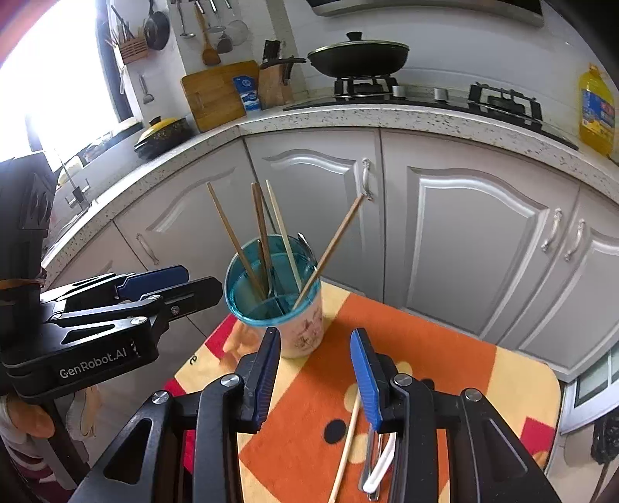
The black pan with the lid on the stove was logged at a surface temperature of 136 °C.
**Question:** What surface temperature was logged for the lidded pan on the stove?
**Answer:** The lidded pan's logged surface temperature was 136 °C.

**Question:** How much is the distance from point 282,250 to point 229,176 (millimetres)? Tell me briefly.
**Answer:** 498 millimeters

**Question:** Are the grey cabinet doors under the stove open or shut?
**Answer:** The cabinet doors under the stove are shut.

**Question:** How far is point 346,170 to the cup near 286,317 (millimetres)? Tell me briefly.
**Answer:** Estimated: 436 millimeters.

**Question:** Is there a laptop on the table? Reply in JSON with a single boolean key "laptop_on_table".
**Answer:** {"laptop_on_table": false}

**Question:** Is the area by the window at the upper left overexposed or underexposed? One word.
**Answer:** Overexposed

